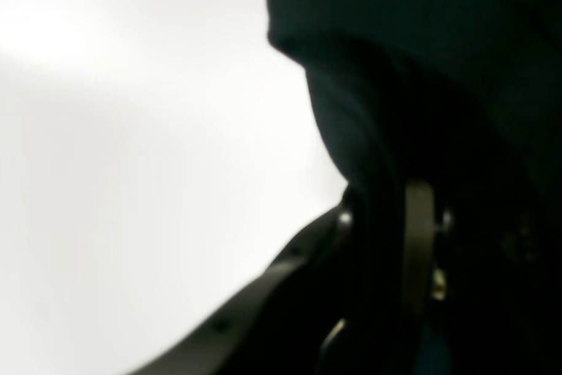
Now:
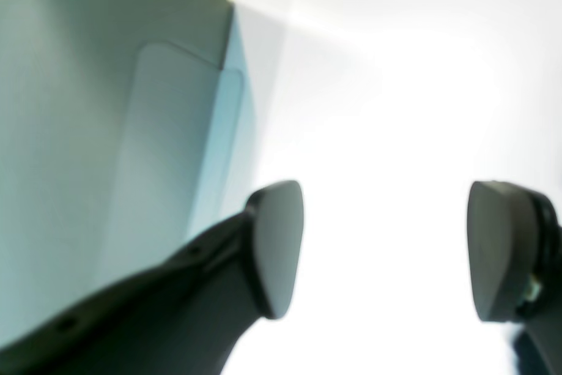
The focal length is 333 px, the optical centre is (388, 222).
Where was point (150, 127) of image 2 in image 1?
out of view
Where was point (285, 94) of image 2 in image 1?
out of view
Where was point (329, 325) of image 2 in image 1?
out of view
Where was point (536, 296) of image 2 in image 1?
on the gripper
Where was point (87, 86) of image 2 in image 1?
out of view
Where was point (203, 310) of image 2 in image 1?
on the gripper
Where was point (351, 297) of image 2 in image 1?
out of view
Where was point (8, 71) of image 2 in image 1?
out of view
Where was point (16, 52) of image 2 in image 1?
out of view
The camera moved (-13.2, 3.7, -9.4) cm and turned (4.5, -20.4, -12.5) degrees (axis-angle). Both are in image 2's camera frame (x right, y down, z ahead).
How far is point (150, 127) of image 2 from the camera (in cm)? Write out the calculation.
In image 1: out of view, so can't triangulate
Depth ≈ 41.8 cm
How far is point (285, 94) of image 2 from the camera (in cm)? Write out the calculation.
In image 1: out of view, so can't triangulate
Depth ≈ 37.5 cm
